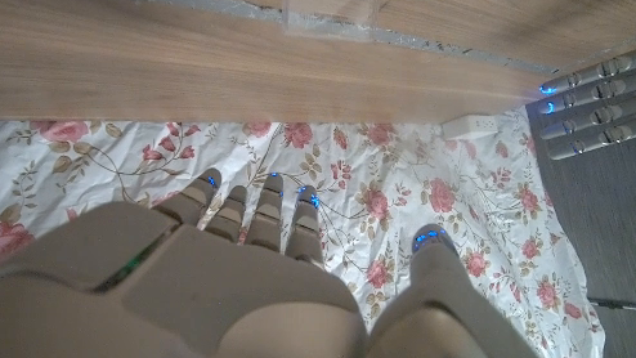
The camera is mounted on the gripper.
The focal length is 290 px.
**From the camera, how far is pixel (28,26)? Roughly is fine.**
Somewhere near 8 inches.

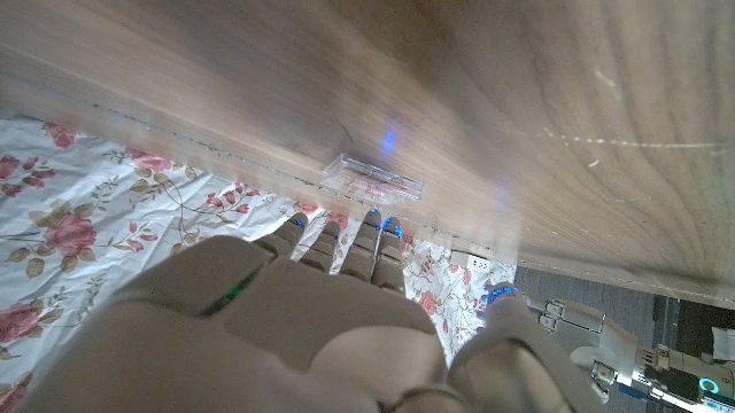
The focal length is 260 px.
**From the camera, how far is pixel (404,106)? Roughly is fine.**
Somewhere near 4 inches.

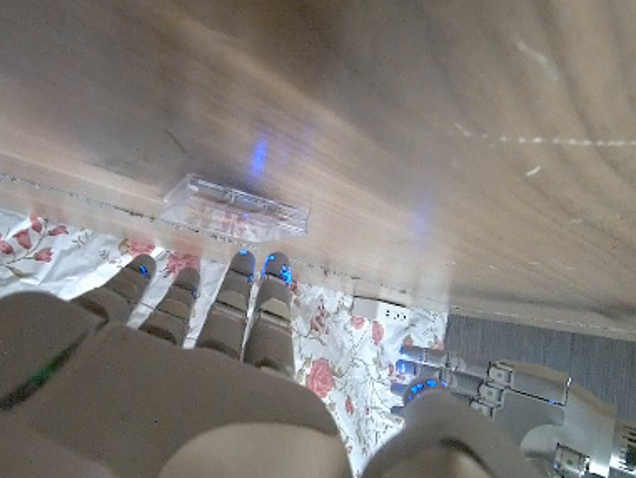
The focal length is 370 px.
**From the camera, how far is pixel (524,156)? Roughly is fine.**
Somewhere near 5 inches.

